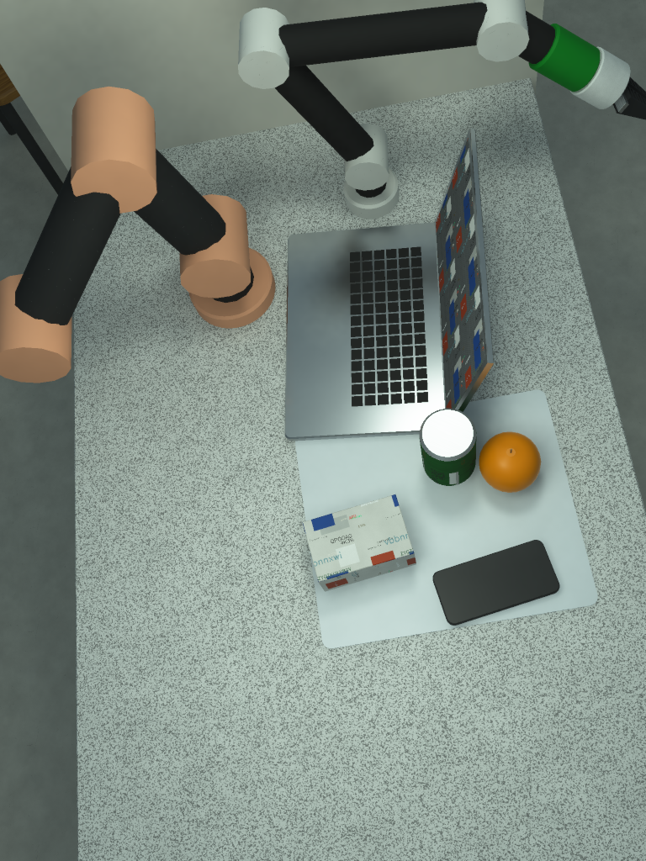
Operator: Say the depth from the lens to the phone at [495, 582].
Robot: 1.21 m.
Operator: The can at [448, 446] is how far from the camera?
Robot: 1.18 m.
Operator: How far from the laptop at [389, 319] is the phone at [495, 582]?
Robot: 0.42 m.
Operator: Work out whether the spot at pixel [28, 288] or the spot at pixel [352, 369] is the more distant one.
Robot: The spot at pixel [352, 369].
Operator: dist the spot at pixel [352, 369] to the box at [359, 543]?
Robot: 0.28 m.
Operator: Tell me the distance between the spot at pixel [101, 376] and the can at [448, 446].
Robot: 0.58 m.
